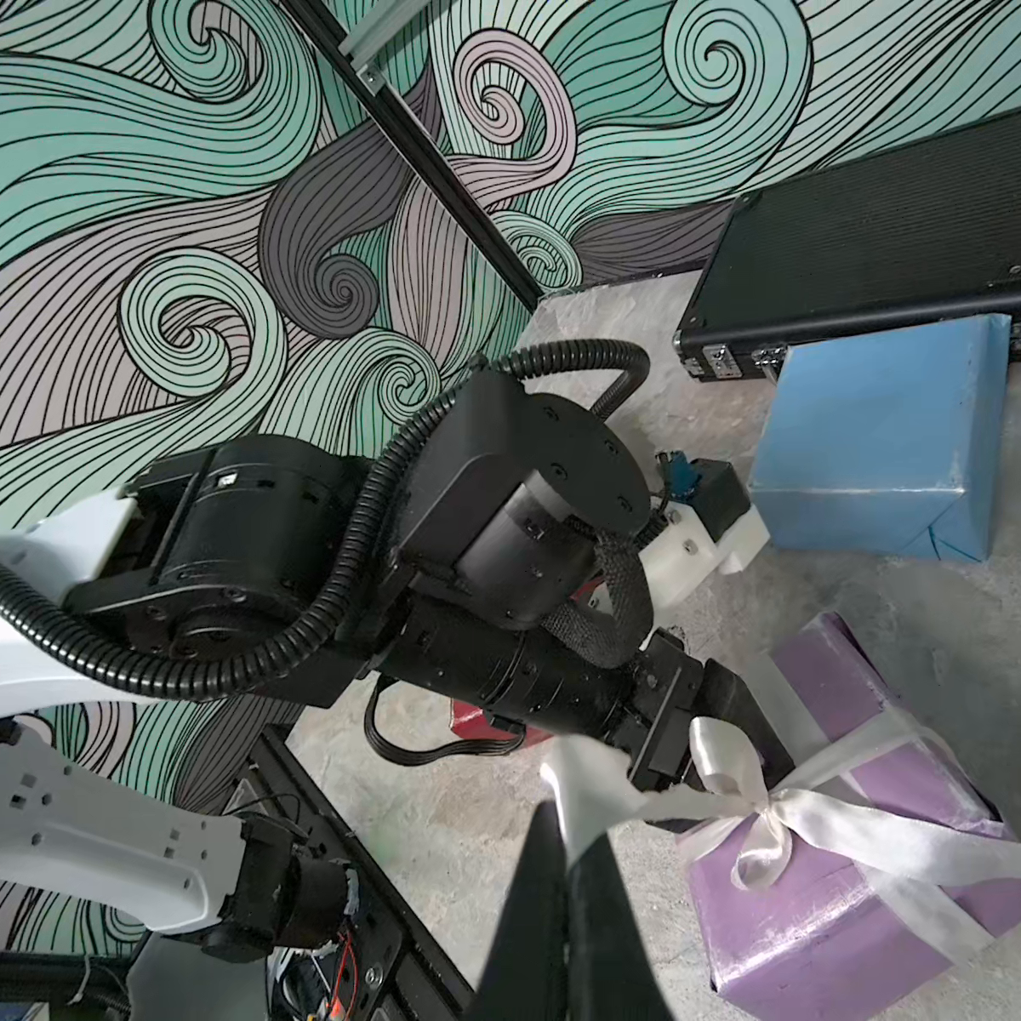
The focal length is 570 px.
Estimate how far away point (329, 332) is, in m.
0.785
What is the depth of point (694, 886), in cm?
28.2
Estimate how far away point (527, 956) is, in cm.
6.4
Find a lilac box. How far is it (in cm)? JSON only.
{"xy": [809, 948], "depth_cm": 24.3}
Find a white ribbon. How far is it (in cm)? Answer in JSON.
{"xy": [911, 856], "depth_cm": 22.6}
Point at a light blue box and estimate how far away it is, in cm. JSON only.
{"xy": [877, 455], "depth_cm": 36.4}
